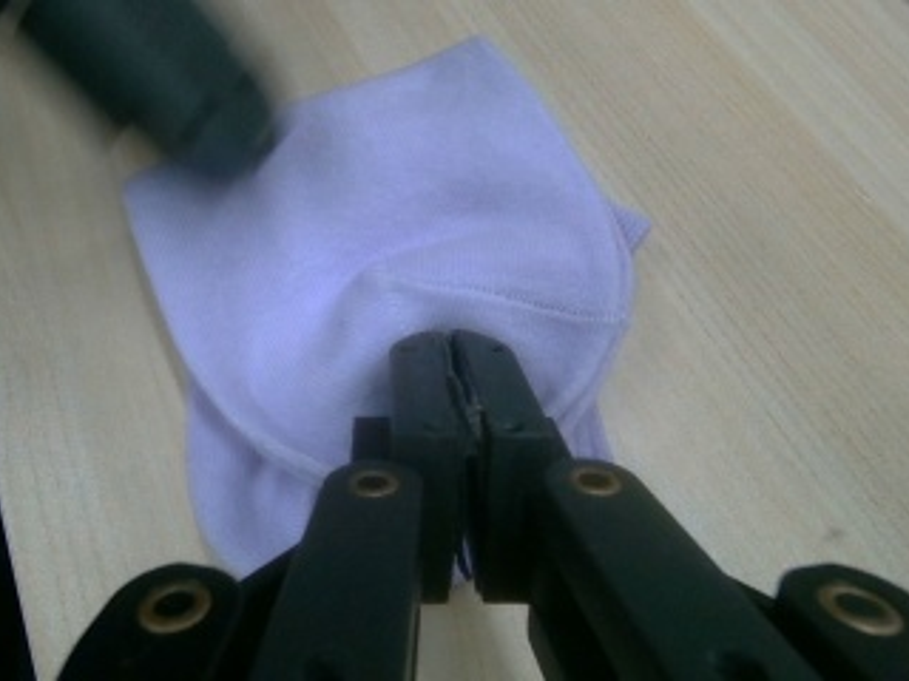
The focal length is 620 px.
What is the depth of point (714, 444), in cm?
11.7
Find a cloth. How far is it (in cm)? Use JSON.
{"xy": [413, 185], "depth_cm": 10.5}
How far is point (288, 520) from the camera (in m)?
0.097
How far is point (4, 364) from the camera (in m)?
0.131
